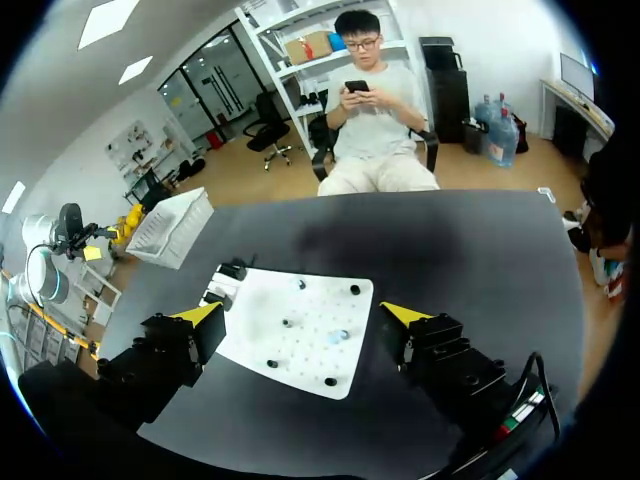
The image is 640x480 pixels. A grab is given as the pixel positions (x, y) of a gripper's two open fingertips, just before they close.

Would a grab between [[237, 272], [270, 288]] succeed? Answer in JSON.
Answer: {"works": false, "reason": "finger_hits_object"}

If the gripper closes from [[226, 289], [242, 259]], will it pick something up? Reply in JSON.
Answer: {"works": true}

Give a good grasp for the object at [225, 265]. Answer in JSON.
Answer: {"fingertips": [[230, 284], [240, 264]]}

